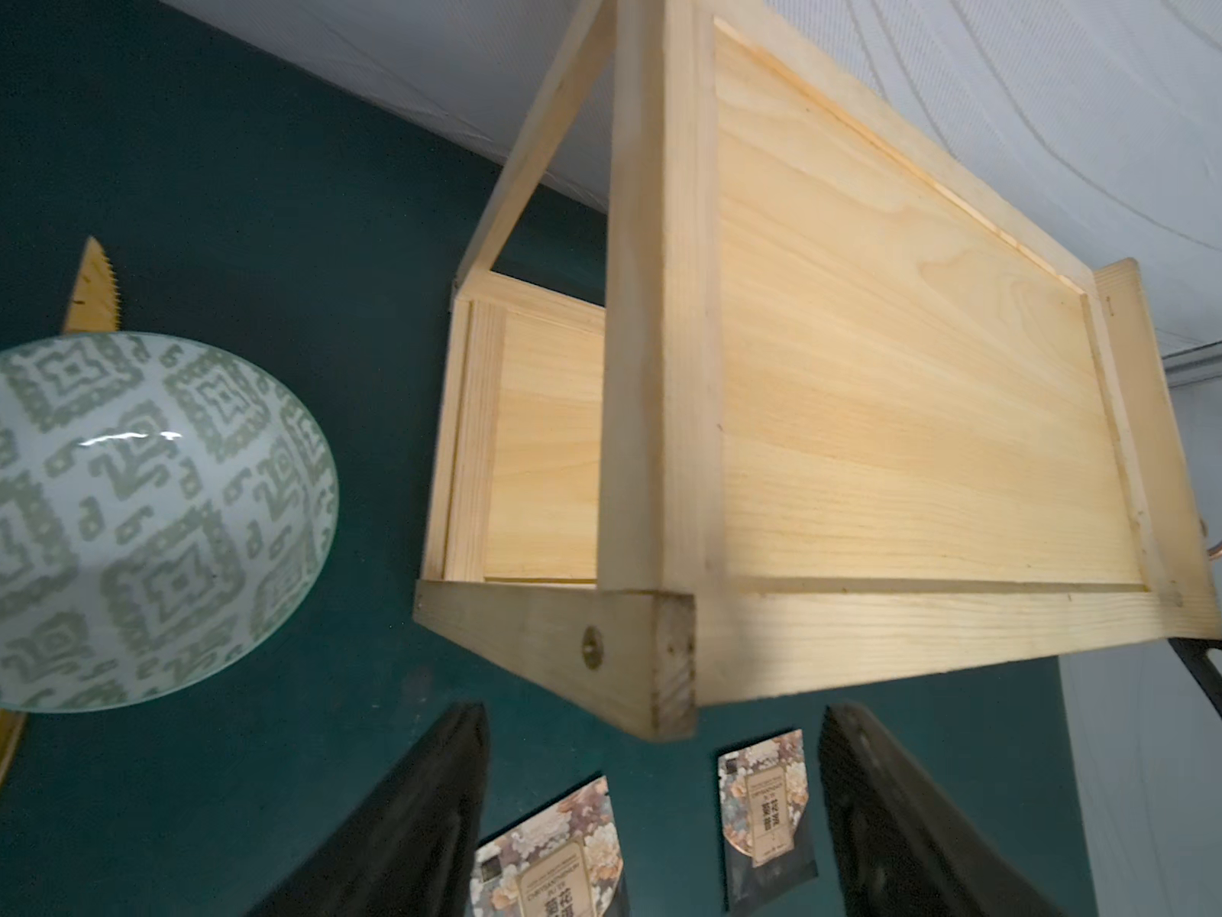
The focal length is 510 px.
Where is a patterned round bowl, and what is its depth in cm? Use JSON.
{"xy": [138, 485], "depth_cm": 20.9}
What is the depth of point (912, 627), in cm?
13.1
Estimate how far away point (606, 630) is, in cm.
9.2
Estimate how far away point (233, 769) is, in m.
0.21
